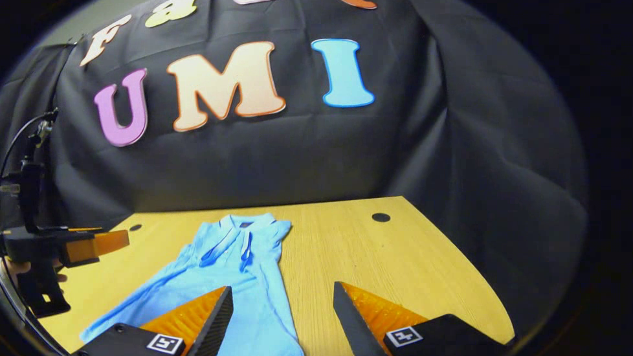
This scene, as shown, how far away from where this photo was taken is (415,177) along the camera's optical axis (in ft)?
2.426

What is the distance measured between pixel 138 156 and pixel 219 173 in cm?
33.3

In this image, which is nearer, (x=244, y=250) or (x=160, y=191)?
(x=244, y=250)

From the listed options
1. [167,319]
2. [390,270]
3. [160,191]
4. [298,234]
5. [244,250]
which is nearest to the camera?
[167,319]

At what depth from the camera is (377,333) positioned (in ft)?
0.227

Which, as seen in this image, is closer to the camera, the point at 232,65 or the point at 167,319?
the point at 167,319

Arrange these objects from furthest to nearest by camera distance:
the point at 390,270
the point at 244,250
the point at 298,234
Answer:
the point at 298,234
the point at 244,250
the point at 390,270

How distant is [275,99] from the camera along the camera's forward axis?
57.5 cm

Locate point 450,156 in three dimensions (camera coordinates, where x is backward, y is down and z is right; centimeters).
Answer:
(-73.1, -11.5, 56.5)

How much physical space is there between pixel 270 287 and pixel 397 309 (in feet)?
0.939

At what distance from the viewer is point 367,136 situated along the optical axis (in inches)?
25.86

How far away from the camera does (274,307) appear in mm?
267

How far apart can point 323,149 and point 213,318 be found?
1.978 feet

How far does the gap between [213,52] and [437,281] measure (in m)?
0.902

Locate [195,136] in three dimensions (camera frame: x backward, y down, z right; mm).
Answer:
(-551, -159, -367)

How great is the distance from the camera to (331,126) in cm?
62.7

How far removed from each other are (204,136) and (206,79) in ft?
0.691

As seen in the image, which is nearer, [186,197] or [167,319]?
[167,319]

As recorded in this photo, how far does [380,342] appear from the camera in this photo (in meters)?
0.061

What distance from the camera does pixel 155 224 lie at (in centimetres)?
52.7

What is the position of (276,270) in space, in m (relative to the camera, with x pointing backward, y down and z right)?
(-0.352, 0.199, -0.072)

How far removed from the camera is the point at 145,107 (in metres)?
0.471

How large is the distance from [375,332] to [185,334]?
9.3 cm
